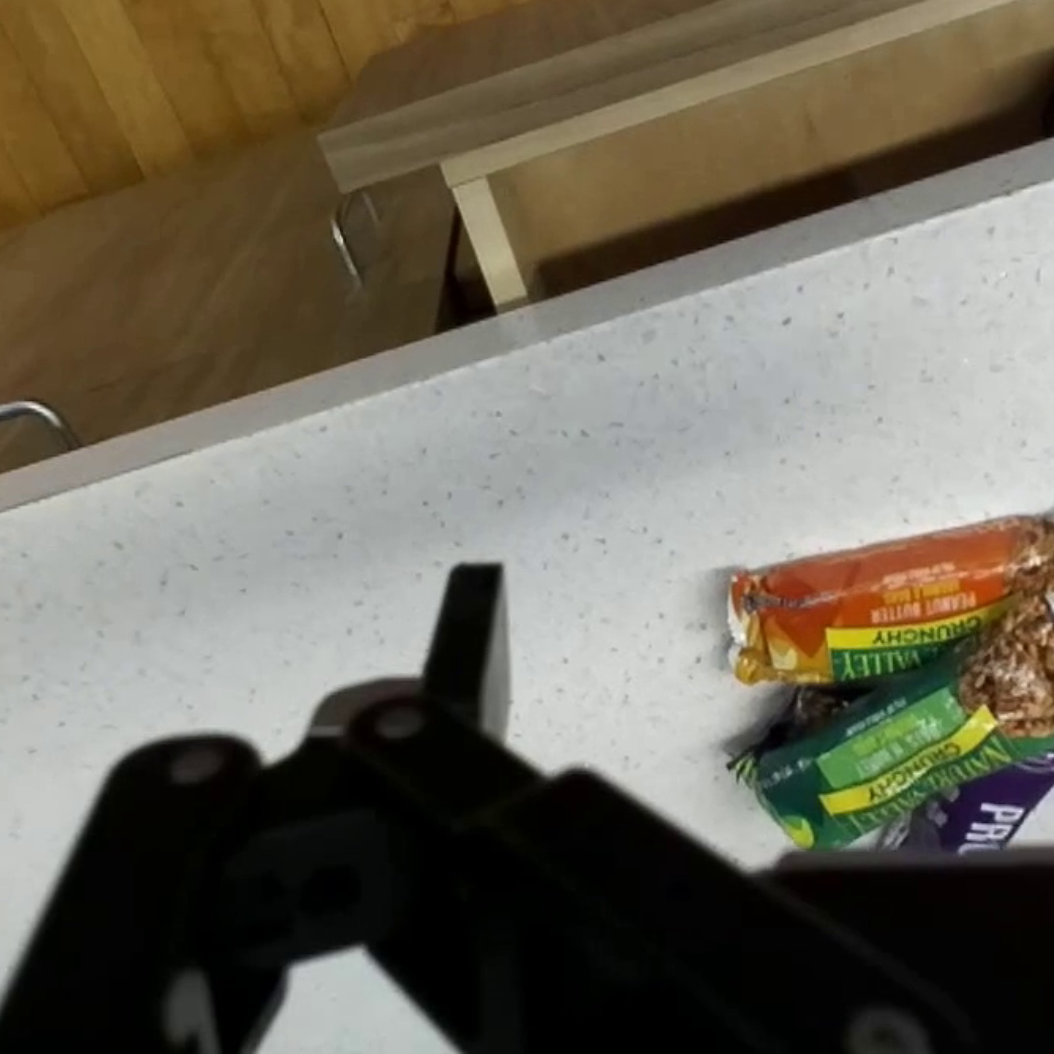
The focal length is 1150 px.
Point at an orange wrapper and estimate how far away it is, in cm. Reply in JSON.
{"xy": [846, 617], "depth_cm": 38.2}
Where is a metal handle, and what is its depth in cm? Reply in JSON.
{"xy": [24, 408], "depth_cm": 48.1}
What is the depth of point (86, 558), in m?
0.381
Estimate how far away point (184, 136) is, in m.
1.138
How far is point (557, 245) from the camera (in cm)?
49.9
